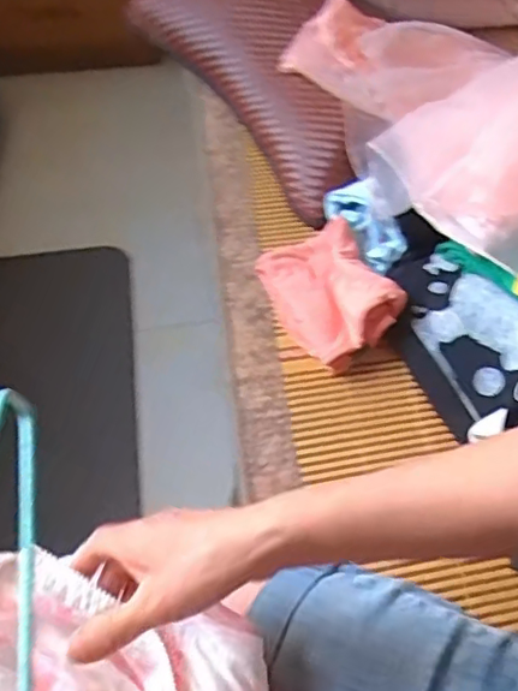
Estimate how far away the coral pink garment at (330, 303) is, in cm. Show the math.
Edge pixels: (259, 255), (349, 363)
Physical span ≈ 13.4 cm
Span in the image = √((349 - 259)² + (363 - 255)²) = 141 px
Focal length ≈ 700 px
Distance = focal length × physical span / span in the image = 700 × 13.4 / 141 = 66.5 cm
